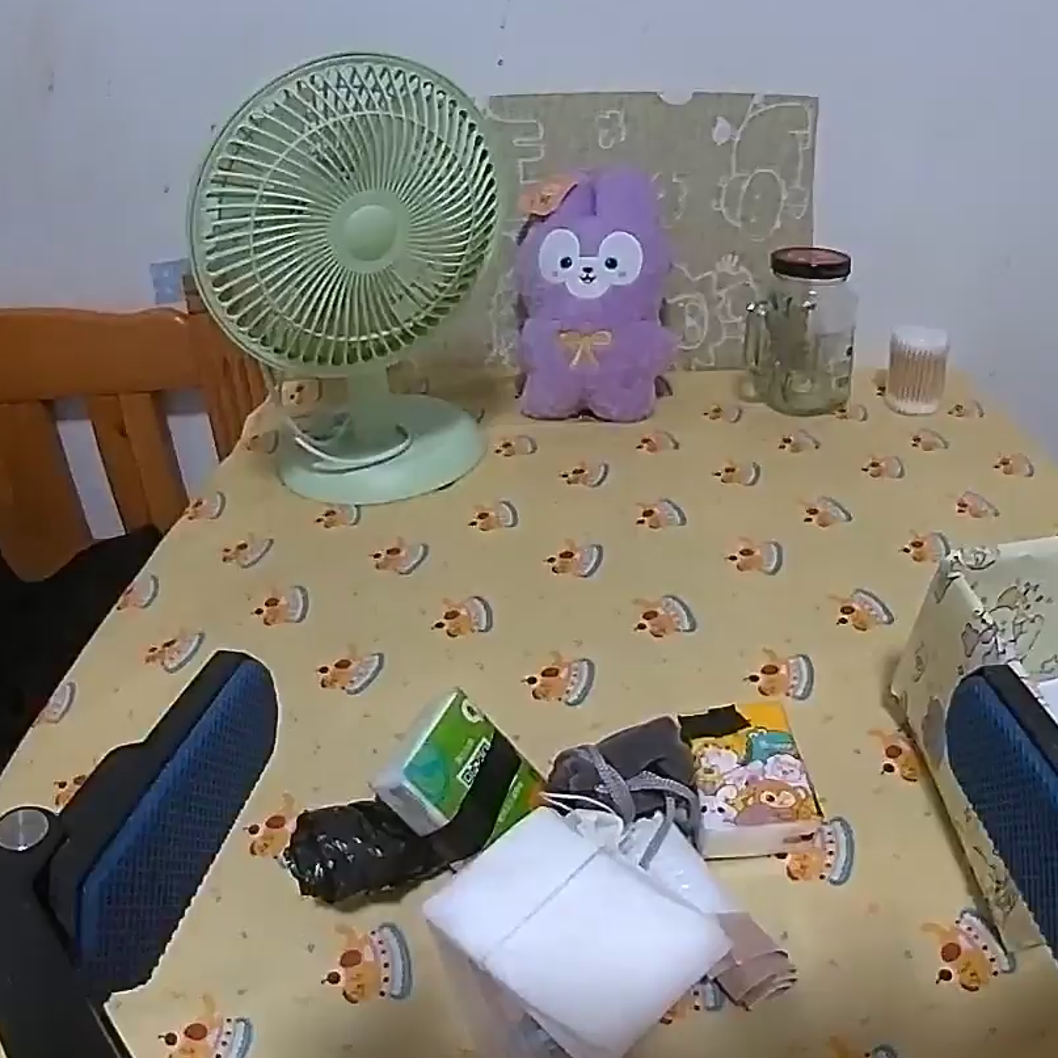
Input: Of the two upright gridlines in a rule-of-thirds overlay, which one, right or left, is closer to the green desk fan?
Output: left
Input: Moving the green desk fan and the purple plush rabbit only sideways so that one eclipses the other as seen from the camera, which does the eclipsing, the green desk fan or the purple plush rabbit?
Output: the green desk fan
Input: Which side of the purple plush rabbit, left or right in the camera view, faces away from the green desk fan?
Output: right
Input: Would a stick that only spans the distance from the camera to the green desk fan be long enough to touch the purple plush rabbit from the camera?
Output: no
